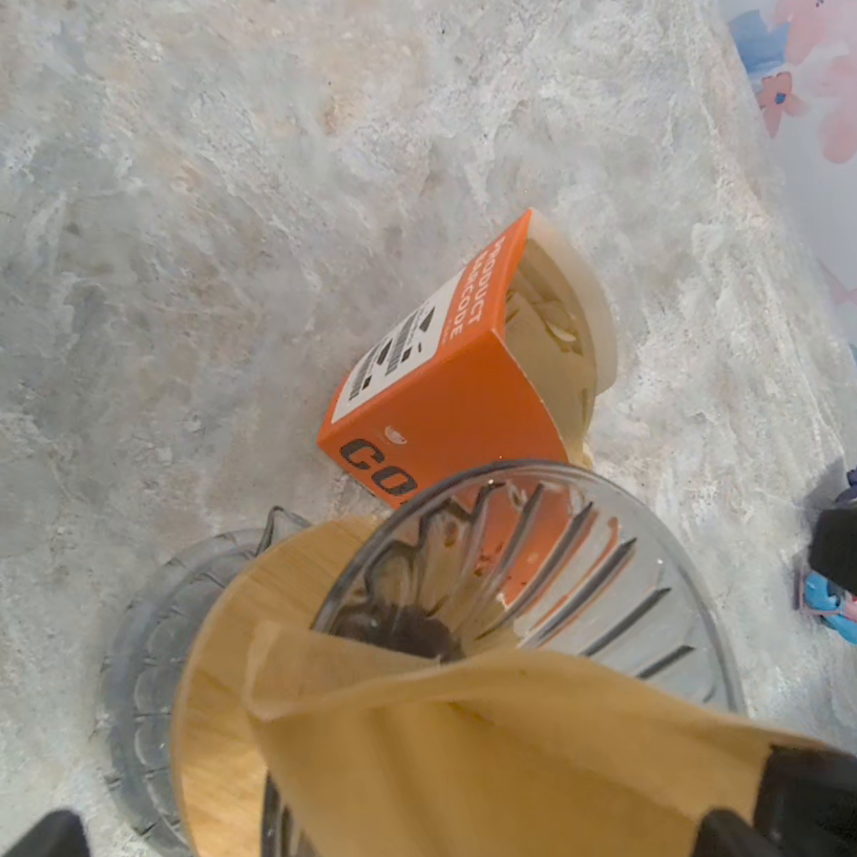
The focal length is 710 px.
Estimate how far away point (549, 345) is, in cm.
26.5
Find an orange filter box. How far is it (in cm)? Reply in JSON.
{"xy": [481, 379], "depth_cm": 22.8}
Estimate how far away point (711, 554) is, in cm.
41.5
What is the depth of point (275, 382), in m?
0.304
